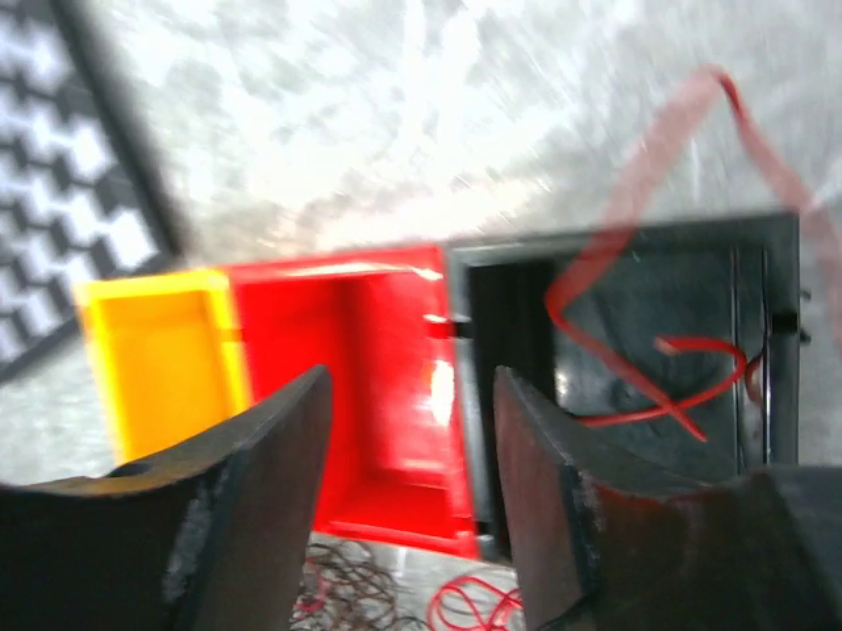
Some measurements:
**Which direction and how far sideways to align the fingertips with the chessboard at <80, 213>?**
Roughly 26.1 cm to the left.

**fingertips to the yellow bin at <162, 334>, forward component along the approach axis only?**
I'd say 13.0 cm.

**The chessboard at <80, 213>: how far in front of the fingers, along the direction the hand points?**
That'd be 22.2 cm.

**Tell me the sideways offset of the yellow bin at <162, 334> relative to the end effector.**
Best guess: 17.8 cm to the left.

